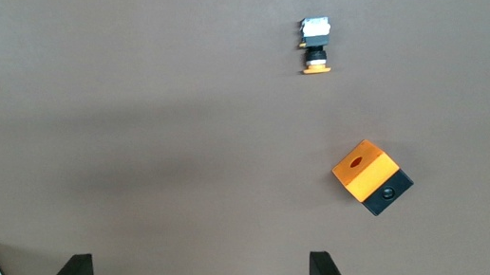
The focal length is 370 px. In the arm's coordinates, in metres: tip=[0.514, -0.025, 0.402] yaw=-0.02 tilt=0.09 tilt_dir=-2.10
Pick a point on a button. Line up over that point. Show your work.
Button: at (316, 52)
Where the gripper would land: (227, 114)
Error right in the picture ≈ 0.126 m
Error up in the picture ≈ 0.092 m
Picture right, in the arm's axes = (cos(yaw), sin(yaw)) = (cos(-0.02), sin(-0.02)) = (1.000, -0.020)
Picture up, in the arm's axes = (-sin(yaw), cos(yaw)) = (0.020, 1.000)
Move = error right × picture right + error up × picture up = 0.126 × (1.000, -0.020) + 0.092 × (0.020, 1.000) = (0.128, 0.089) m
Goal = tip + move = (0.514, -0.025) + (0.128, 0.089) = (0.642, 0.064) m
Length of the move = √(0.128² + 0.089²) = 0.156 m
Already lined up (within 0.02 m)? 0.156 ≥ 0.02, so no
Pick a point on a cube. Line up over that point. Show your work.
Cube: at (370, 177)
Where the gripper would land: (227, 114)
Error right in the picture ≈ 0.198 m
Error up in the picture ≈ -0.077 m
Picture right, in the arm's axes = (cos(yaw), sin(yaw)) = (cos(-0.02), sin(-0.02)) = (1.000, -0.020)
Picture up, in the arm's axes = (-sin(yaw), cos(yaw)) = (0.020, 1.000)
Move = error right × picture right + error up × picture up = 0.198 × (1.000, -0.020) + (-0.077) × (0.020, 1.000) = (0.196, -0.081) m
Goal = tip + move = (0.514, -0.025) + (0.196, -0.081) = (0.710, -0.106) m
Length of the move = √(0.196² + (-0.081)²) = 0.212 m
Already lined up (within 0.02 m)? 0.212 ≥ 0.02, so no
